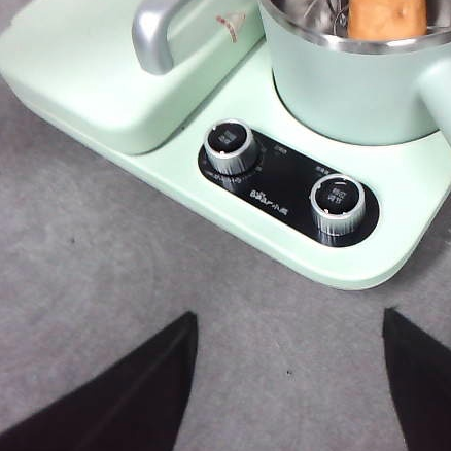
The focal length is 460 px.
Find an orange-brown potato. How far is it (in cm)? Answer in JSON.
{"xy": [387, 3], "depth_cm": 27.6}
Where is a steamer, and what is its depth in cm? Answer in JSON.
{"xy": [361, 73], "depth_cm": 26.2}
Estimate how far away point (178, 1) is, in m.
0.309
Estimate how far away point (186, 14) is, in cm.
33.8
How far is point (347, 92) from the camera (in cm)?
27.8
